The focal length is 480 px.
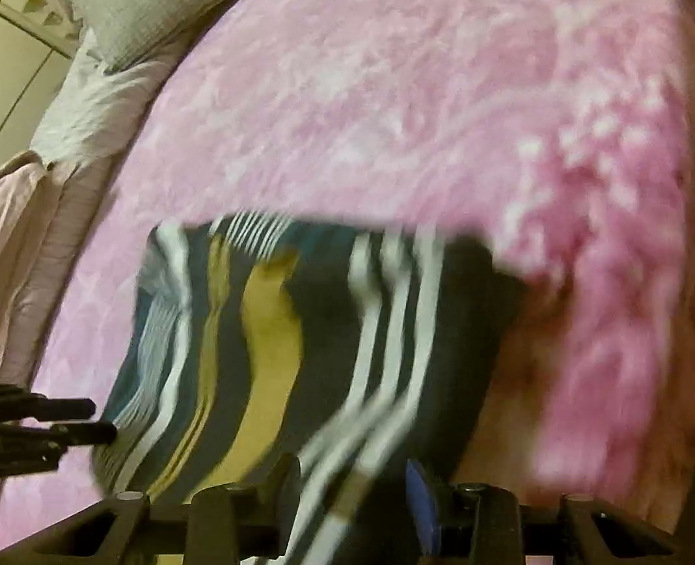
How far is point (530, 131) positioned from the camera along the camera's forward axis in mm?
211

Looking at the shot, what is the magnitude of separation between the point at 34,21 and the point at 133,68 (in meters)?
1.634

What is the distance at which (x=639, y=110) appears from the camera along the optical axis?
18.1 centimetres

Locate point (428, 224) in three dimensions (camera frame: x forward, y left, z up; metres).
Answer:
(0.225, -0.039, 0.028)

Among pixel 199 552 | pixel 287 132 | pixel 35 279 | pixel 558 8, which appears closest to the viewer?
pixel 199 552

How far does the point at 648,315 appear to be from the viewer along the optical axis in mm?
150

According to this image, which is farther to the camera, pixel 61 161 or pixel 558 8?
pixel 61 161

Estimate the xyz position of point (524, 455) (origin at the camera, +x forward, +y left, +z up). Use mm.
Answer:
(155, -65, -61)

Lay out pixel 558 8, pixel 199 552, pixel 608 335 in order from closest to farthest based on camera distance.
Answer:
1. pixel 199 552
2. pixel 608 335
3. pixel 558 8

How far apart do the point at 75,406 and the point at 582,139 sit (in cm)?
39.6

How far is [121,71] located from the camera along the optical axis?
2.414 ft

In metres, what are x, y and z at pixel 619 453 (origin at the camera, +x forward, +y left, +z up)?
(0.136, -0.095, -0.056)

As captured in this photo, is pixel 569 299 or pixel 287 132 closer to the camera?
pixel 569 299

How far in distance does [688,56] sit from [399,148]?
7.13 inches

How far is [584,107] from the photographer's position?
19.8 centimetres

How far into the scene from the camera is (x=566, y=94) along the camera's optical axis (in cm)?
20.8

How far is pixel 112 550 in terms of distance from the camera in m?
0.059

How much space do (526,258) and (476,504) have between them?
0.124m

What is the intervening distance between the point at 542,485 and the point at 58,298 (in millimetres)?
735

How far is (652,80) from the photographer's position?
0.603 ft

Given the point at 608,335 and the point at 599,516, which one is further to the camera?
the point at 608,335

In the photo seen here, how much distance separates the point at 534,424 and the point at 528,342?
0.032 metres

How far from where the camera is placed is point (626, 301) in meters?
0.156
